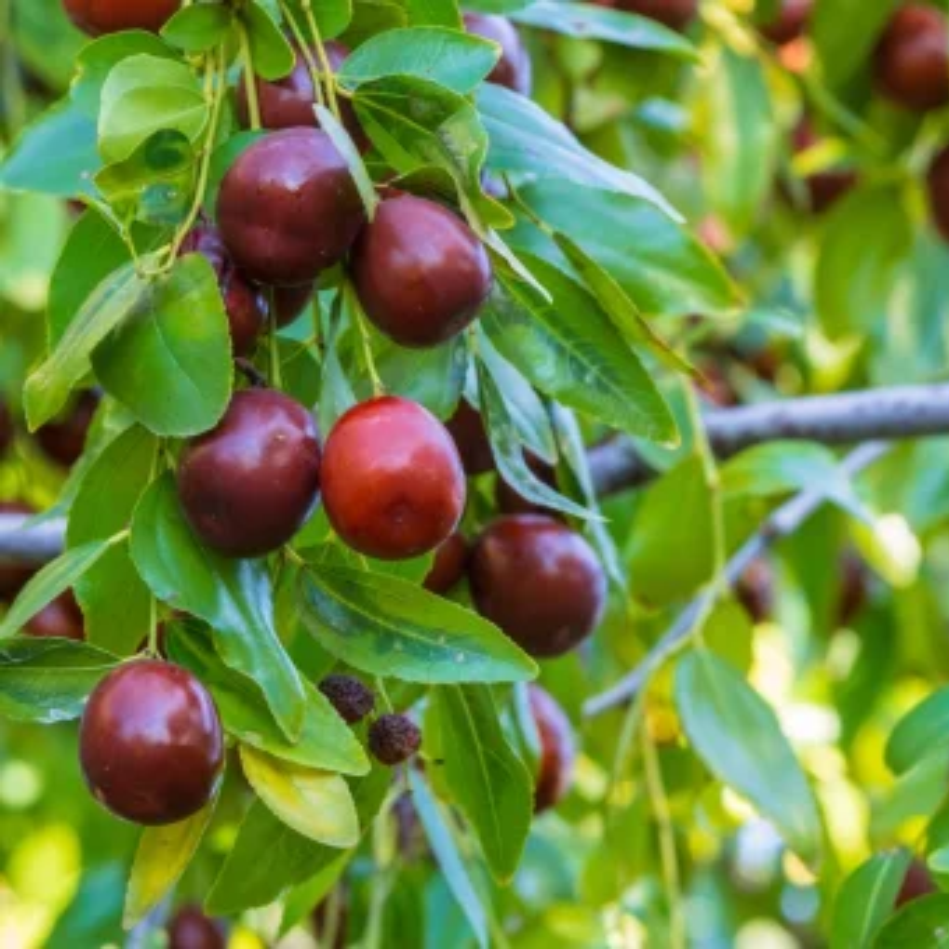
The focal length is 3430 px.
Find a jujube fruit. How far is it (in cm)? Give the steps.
Pixel: (252, 475)
Edges: (219, 551), (286, 397)
Size in pixels = sqrt((286 - 219)**2 + (551 - 397)**2) = 168 px
Real size ~ 2.4 cm
Depth = focal length * real size / size in pixels = 3430 * 2.4 / 168 = 49.0 cm
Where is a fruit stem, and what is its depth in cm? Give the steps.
Pixel: (205, 149)
Edges: (168, 266), (221, 43)
Size in pixels = sqrt((221 - 168)**2 + (266 - 43)**2) = 229 px
Real size ~ 3.6 cm
Depth = focal length * real size / size in pixels = 3430 * 3.6 / 229 = 53.9 cm
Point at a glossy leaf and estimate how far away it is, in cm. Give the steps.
Pixel: (746, 746)
Edges: (685, 657), (819, 852)
Size in pixels = sqrt((819 - 685)**2 + (852 - 657)**2) = 237 px
Real size ~ 4.6 cm
Depth = focal length * real size / size in pixels = 3430 * 4.6 / 237 = 66.6 cm
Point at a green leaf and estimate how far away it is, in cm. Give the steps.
Pixel: (219, 598)
Edges: (140, 501), (305, 713)
Size in pixels = sqrt((305 - 140)**2 + (713 - 501)**2) = 269 px
Real size ~ 3.9 cm
Depth = focal length * real size / size in pixels = 3430 * 3.9 / 269 = 49.7 cm
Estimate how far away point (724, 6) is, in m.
0.899
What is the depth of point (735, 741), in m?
0.667
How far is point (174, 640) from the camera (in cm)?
51.4
